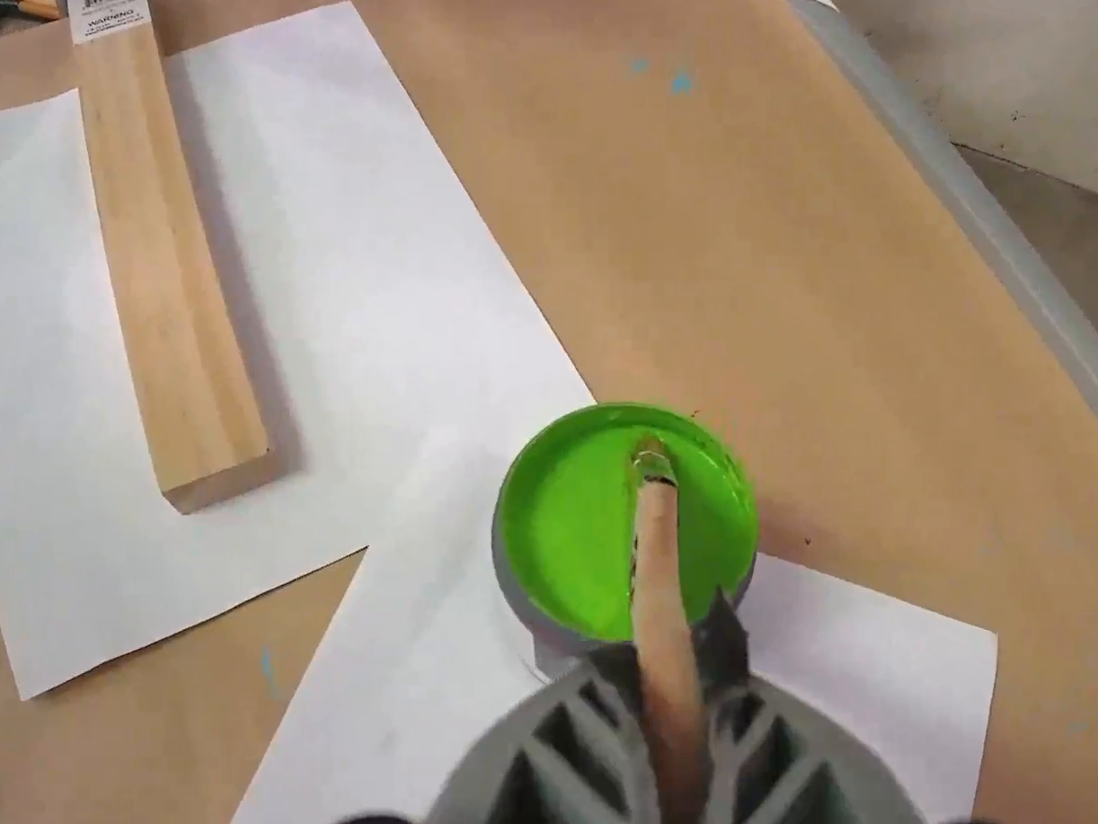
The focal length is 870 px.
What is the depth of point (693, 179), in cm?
39.2
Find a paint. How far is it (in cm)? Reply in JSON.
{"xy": [578, 547], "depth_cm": 22.5}
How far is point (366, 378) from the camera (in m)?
0.32
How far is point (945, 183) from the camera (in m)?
0.40
